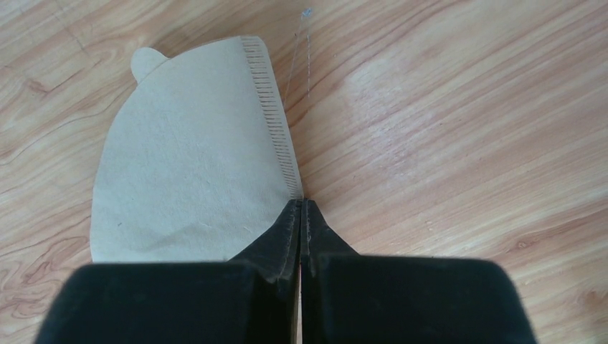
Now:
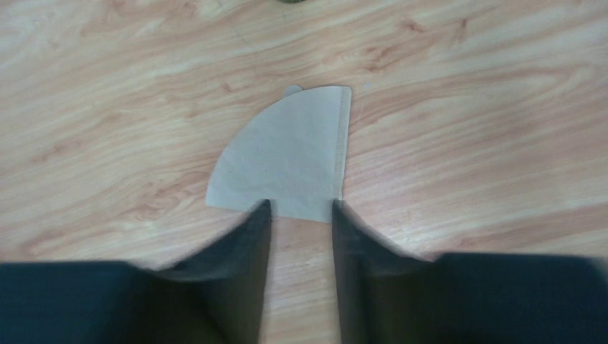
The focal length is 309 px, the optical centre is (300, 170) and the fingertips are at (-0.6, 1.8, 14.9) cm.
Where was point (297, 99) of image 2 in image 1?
[164, 81]
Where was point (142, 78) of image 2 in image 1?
out of view
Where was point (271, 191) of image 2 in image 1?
[195, 237]
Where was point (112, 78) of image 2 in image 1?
out of view
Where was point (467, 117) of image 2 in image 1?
[518, 34]
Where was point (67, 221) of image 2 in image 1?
out of view
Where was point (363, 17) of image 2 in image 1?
out of view
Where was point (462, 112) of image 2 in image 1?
[509, 25]
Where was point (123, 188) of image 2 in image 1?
out of view
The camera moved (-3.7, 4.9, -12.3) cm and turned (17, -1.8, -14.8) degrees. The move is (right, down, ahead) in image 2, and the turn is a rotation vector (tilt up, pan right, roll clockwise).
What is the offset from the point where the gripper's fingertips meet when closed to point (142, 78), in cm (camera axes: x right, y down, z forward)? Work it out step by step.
Same point in image 1: out of view, so can't triangulate
Depth by eye ~ 27.5 cm
Right of the camera ~ -14.3 cm
Down from the camera ~ -8.3 cm
From the fingertips = (right, down, depth) - fingertips = (-14.3, -8.3, 27.5) - (-0.6, 1.8, 14.9) = (-13.7, -10.1, 12.6) cm
Between the fingers? no
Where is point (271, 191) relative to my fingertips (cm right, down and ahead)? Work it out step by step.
Same point in image 1: (195, 237)
Lens distortion: small
Without the rotation = (195, 237) rotated by (-17, 1.8, 14.8) degrees = (168, 308)
Parallax in y = 308 - 191 = 117 px
Pixels from centre = 308 - 170 = 138 px
Depth = (focal length * move down - pixels from centre * move ahead) / parallax = (309 * 4.9 - 138 * (-12.3)) / 117 = (1514.1 - (-1697.4)) / 117 = 3211.5 / 117 = 27.4 cm
Right of the camera = (x - centre x) * depth / focal length = (271 - 300) * 27.4 / 309 = -2.6 cm
Down from the camera = (y - centre y) * depth / focal length = (191 - 170) * 27.4 / 309 = 1.9 cm
From the fingertips = (right, down, depth) - fingertips = (-2.6, 1.9, 27.4) - (-0.6, 1.8, 14.9) = (-2.0, 0.1, 12.5) cm
Between the fingers? no
